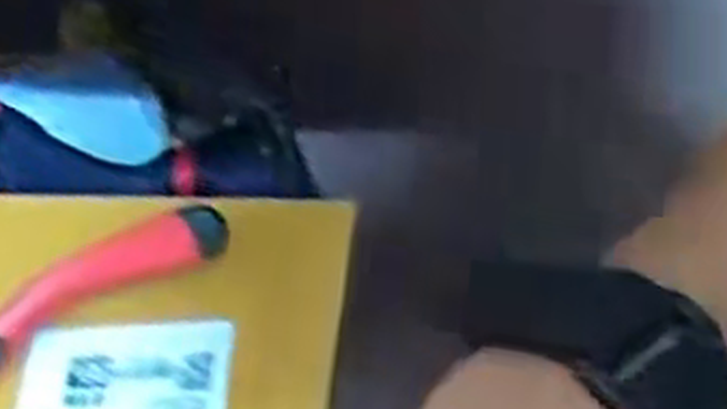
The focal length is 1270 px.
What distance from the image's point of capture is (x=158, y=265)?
37.8 centimetres

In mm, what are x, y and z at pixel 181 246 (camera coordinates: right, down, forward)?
(-52, 12, 376)

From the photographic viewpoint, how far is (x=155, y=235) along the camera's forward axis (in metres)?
0.376

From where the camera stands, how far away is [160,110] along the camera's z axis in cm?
90.3

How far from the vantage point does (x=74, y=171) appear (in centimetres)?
75.4

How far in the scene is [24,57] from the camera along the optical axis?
87.8 cm

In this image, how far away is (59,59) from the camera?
873mm

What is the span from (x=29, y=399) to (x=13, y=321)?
0.074ft

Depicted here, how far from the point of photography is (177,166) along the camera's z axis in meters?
0.751

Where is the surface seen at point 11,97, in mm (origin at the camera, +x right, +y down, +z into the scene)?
(-239, -74, 905)

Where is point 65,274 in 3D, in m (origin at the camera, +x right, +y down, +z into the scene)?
(-0.084, 0.020, 0.374)

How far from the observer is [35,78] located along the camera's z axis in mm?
891

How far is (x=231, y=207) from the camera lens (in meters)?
0.399
